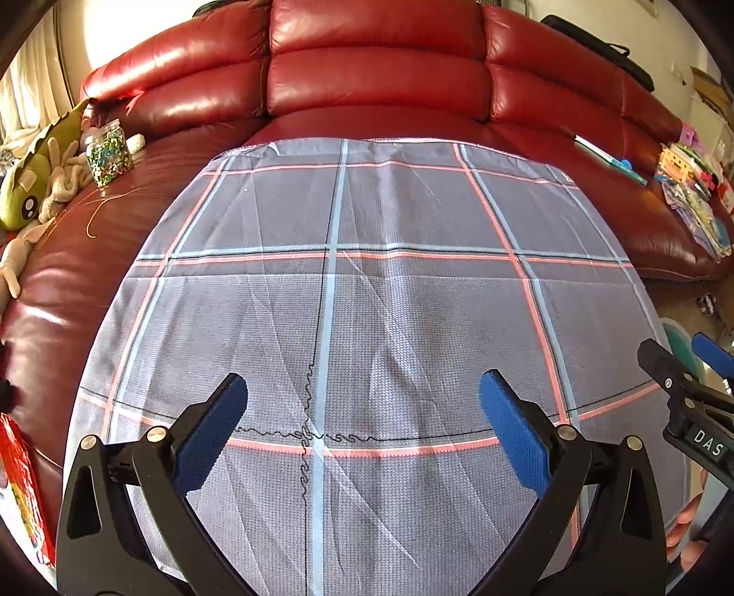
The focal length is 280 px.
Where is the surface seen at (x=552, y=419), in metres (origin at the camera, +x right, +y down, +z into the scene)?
(0.128, 0.084, 0.146)

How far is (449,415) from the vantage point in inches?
6.07

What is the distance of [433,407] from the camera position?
0.516ft

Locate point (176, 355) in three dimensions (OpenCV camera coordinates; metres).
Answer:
(-0.139, 0.044, 0.173)

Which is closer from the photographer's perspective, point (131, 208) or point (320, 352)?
point (320, 352)

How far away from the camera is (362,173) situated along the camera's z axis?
0.316m

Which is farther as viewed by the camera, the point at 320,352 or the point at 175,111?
the point at 175,111

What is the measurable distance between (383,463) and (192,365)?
0.468 feet

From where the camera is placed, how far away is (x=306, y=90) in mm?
666

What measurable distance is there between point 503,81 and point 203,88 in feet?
3.203

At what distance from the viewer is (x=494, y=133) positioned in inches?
26.00

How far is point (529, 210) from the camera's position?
0.283 meters

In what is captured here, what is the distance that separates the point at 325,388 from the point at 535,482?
5.16 inches

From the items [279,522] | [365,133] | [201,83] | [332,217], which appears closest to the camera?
[279,522]

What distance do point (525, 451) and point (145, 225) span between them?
1.586 feet

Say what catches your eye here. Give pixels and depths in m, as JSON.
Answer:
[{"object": "plaid cloth", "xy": [367, 321], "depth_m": 0.194}]

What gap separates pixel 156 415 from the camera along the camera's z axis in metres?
0.144

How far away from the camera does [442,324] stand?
7.57 inches
